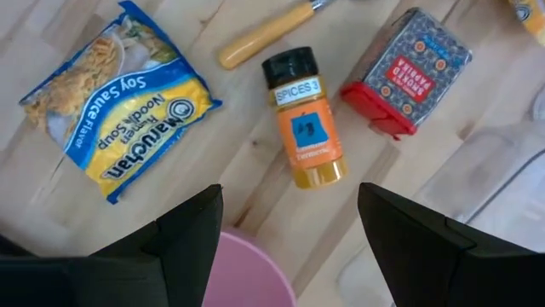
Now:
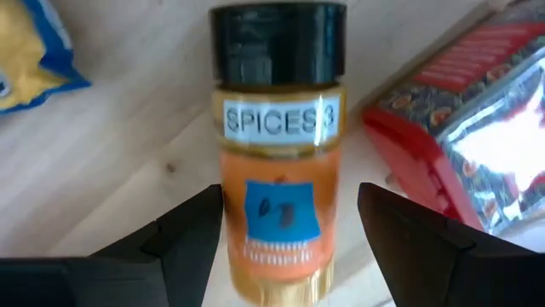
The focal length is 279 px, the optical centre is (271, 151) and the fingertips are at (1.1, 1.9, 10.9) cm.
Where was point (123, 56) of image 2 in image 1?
[230, 92]
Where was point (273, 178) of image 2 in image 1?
[300, 113]
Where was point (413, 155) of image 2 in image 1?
[357, 93]
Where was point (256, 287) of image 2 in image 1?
[306, 175]
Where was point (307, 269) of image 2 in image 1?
[329, 157]
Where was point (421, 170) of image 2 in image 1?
[365, 99]
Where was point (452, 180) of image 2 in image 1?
[379, 98]
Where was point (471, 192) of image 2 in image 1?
[392, 103]
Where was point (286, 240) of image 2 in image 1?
[314, 143]
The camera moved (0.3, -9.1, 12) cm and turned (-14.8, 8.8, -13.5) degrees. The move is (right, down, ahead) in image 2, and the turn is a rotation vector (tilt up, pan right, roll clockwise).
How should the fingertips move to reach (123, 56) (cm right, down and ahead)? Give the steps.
In image 1: (230, 92)
Lens distortion: small
With the camera's turn undone = (230, 92) rotated by (14.8, -8.8, 13.5) degrees = (205, -7)
Parallax in x = 205 - 123 = 82 px
Pixels from centre = 205 - 271 = -66 px
Depth = (focal length * move right - pixels from centre * move ahead) / parallax = (279 * 0.3 - (-66) * 12) / 82 = (83.7 - (-792)) / 82 = 875.7 / 82 = 10.7 cm
Right of the camera = (x - centre x) * depth / focal length = (123 - 271) * 10.7 / 279 = -5.7 cm
Down from the camera = (y - centre y) * depth / focal length = (56 - 151) * 10.7 / 279 = -3.6 cm
Offset = (right, down, depth) - fingertips = (-5.7, -3.6, 10.7) - (1.1, 1.9, 10.9) = (-6.8, -5.5, -0.2) cm
Is that point where the fingertips would close? no
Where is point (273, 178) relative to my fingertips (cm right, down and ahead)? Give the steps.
In image 1: (300, 113)
Lens distortion: small
With the camera's turn undone = (300, 113) rotated by (14.8, -8.8, 13.5) degrees = (275, 40)
Parallax in y = 40 - 178 = -138 px
Pixels from centre = 40 - 151 = -111 px
Depth = (focal length * move down - pixels from centre * move ahead) / parallax = (279 * (-9.1) - (-111) * 12) / (-138) = (-2538.9 - (-1332)) / (-138) = -1206.9 / (-138) = 8.7 cm
Right of the camera = (x - centre x) * depth / focal length = (273 - 271) * 8.7 / 279 = 0.1 cm
Down from the camera = (y - centre y) * depth / focal length = (178 - 151) * 8.7 / 279 = 0.8 cm
Offset = (right, down, depth) - fingertips = (0.1, 0.8, 8.7) - (1.1, 1.9, 10.9) = (-1.0, -1.1, -2.2) cm
Is that point where the fingertips would close? maybe
